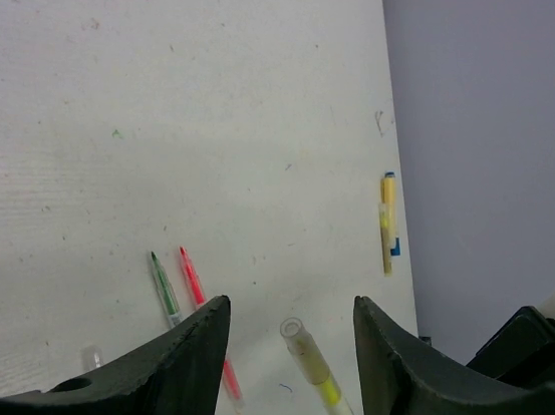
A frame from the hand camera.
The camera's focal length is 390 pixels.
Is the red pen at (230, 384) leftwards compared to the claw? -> Yep
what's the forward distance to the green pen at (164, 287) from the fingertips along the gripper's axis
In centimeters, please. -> ~7.3 cm
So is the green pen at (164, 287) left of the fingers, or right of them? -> Left
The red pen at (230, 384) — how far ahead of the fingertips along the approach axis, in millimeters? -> ~42 mm
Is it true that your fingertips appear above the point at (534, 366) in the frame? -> Yep
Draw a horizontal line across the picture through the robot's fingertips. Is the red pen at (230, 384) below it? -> Yep
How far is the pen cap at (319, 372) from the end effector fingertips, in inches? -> ~1.2 in
